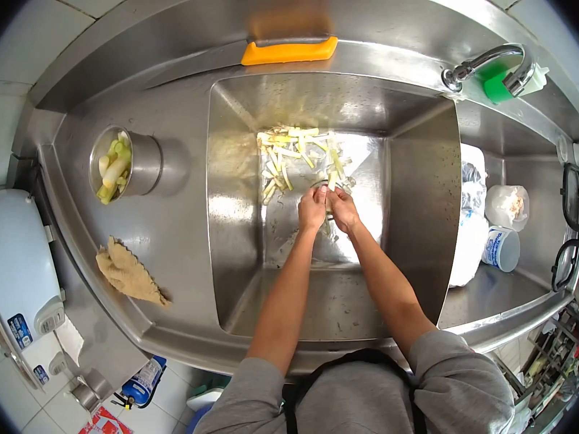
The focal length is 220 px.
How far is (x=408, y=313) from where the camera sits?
0.961 feet

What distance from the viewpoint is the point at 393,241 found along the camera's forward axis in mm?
608

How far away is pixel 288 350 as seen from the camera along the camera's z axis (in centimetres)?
27.4

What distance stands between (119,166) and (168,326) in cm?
32.3

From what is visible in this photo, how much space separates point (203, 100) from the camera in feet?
0.971

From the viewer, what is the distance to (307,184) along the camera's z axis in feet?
2.196

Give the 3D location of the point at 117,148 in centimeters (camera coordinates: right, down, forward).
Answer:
(-21.3, -8.7, 20.5)

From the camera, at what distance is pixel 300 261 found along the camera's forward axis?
390 millimetres

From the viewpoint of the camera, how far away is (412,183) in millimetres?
489

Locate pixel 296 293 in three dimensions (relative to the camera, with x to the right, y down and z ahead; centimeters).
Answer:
(1.2, 12.4, 34.8)

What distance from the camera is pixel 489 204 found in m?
0.562

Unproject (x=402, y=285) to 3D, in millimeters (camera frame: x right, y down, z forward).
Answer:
(192, 114, 329)

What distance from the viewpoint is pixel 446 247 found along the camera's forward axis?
0.331 m

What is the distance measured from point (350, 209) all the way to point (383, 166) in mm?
269

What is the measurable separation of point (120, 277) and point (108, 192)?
20.1 centimetres
